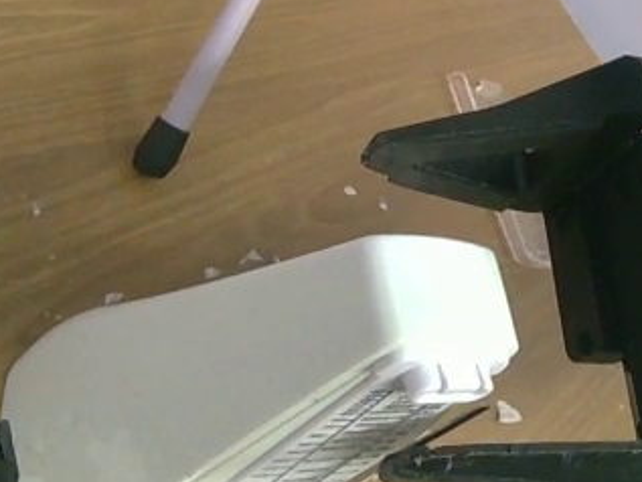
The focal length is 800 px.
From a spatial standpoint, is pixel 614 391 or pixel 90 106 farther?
pixel 614 391

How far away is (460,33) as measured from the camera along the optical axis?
1.873 ft

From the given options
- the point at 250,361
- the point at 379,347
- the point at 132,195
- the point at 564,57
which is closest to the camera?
the point at 379,347

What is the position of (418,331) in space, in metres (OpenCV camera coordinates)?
(0.019, 0.017, 0.156)

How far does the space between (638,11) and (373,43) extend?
30.8cm

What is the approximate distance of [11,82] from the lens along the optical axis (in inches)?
14.13

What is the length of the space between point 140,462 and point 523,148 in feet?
0.423

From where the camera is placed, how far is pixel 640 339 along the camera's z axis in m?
0.213

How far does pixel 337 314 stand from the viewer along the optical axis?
16.3 centimetres

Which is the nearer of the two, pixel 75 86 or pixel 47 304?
pixel 47 304

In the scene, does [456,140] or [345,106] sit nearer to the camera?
[456,140]

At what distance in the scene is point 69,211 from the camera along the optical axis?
0.349 meters

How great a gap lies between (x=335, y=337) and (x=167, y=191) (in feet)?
0.763

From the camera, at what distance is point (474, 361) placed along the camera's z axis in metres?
0.165

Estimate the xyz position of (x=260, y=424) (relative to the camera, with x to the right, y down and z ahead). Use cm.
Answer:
(-1.3, 4.0, 17.9)

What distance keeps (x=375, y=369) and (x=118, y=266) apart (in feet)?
0.711

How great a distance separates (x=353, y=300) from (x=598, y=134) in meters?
0.092

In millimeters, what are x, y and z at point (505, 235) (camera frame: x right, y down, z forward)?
(117, -3, 499)

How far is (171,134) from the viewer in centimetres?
36.1

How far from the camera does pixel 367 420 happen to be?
17.7cm

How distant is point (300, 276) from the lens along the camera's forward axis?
0.562 feet

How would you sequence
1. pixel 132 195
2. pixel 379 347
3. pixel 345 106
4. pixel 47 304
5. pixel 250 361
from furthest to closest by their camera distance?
1. pixel 345 106
2. pixel 132 195
3. pixel 47 304
4. pixel 250 361
5. pixel 379 347

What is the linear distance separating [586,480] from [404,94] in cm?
36.5
